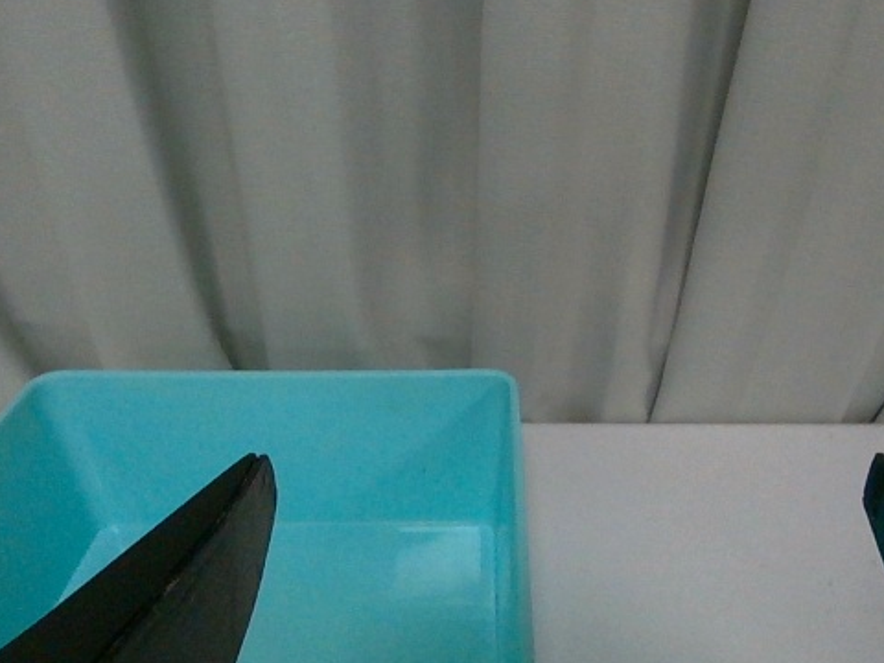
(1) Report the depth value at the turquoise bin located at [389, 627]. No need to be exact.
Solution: 369 mm
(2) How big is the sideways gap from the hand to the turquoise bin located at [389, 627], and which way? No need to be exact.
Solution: 61 mm left
